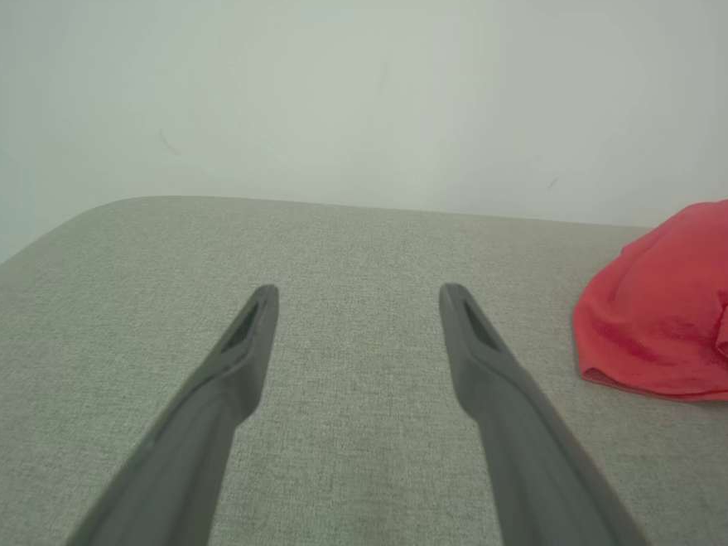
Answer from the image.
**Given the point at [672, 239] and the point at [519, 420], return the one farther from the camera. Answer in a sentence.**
The point at [672, 239] is more distant.

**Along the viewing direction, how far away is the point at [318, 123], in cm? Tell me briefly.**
Close to 57.5 centimeters.

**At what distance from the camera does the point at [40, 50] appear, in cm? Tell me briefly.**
About 53.4 centimeters.

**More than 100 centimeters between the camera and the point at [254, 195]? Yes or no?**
No.

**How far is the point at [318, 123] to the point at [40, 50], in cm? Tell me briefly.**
Looks like 40.3 centimeters.

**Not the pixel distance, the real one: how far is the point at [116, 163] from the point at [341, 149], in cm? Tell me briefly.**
About 35.3 centimeters.

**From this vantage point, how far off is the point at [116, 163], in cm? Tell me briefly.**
Roughly 60.8 centimeters.

